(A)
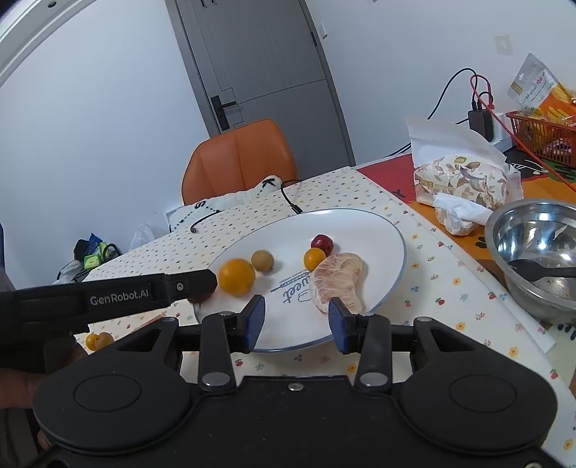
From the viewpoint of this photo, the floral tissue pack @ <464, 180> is 268 millimeters away.
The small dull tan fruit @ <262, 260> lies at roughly 294 millimeters from the camera.
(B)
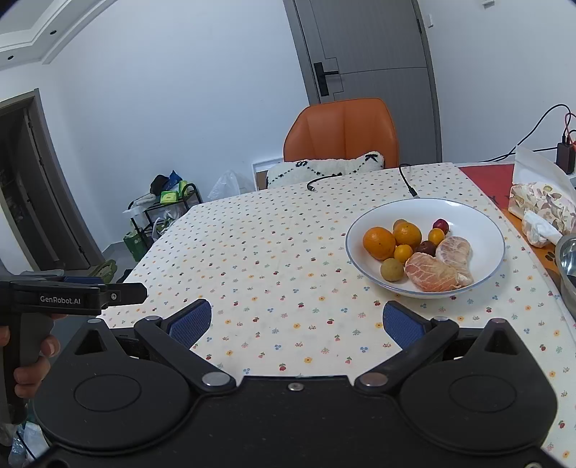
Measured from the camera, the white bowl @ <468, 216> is 325 millimeters away.
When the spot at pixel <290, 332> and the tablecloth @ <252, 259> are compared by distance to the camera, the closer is the spot at pixel <290, 332>.
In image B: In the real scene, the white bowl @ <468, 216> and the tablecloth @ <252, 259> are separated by 335 millimeters, point to point.
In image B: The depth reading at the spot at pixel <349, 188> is 576 millimeters.
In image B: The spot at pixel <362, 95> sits 1564 millimeters from the camera.
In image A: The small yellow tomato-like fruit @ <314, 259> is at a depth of 272 millimeters.
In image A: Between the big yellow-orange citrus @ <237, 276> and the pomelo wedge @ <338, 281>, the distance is 96 millimeters.
